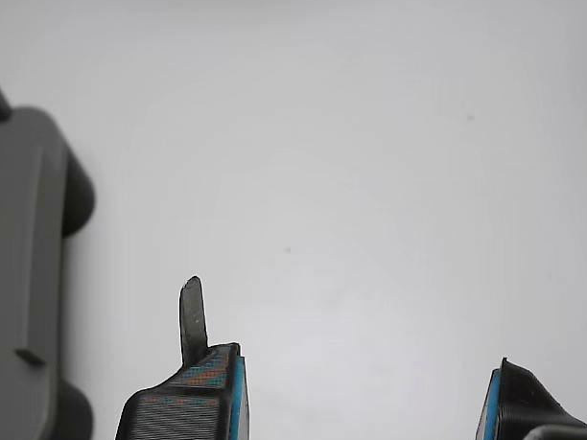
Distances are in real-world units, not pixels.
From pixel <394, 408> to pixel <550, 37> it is 249 millimeters.
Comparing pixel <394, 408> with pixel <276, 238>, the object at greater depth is pixel <276, 238>.
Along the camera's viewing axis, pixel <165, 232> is 327 millimeters out.
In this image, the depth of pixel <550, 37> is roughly 372 millimeters.
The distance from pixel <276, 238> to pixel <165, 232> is 56 millimeters.
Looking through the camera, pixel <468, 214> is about 318 millimeters away.
